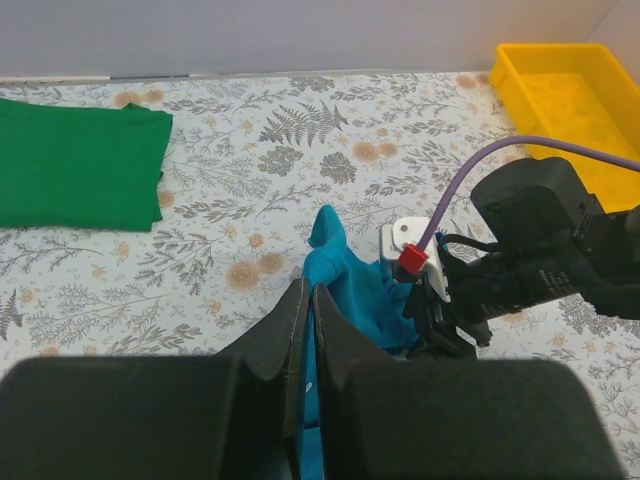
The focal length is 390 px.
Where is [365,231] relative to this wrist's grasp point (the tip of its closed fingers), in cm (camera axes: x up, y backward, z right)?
(3.5, -41.5, 7.8)

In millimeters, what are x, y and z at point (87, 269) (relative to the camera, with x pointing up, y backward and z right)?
(-32, -484, -279)

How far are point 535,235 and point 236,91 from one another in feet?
1.734

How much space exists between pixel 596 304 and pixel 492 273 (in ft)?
0.256

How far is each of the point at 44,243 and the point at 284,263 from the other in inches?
12.02

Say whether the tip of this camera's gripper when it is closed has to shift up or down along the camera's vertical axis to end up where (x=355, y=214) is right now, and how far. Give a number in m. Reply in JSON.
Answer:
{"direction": "up", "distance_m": 0.061}

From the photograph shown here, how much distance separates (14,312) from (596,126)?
3.228ft

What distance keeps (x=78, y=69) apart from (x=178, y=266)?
0.397 metres

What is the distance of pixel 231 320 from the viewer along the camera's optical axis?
479mm

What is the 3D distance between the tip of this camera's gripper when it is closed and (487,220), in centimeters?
22.6

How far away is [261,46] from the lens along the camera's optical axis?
0.664 m

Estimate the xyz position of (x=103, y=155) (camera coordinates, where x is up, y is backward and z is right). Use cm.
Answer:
(12.3, -54.3, -29.1)

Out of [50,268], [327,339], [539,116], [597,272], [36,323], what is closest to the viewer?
[327,339]

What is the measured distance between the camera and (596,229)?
11.34 inches

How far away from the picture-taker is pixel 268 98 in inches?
25.99

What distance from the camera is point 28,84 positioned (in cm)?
61.1

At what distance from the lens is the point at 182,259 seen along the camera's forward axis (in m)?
0.507

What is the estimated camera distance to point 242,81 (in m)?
0.671

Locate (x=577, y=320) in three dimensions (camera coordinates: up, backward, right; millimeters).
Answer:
(-108, -543, 372)

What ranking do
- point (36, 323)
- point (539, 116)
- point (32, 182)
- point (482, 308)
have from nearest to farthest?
point (482, 308)
point (36, 323)
point (32, 182)
point (539, 116)

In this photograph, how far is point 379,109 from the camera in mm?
684

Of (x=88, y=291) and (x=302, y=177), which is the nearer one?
(x=88, y=291)

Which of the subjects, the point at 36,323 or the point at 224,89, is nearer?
the point at 36,323

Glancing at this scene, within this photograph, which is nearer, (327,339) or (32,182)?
(327,339)

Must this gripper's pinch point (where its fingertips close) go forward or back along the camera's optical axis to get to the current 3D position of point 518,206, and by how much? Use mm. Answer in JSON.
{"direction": "forward", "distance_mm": 144}

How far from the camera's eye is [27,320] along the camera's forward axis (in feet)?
1.465

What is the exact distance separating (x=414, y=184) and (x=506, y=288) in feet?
1.019
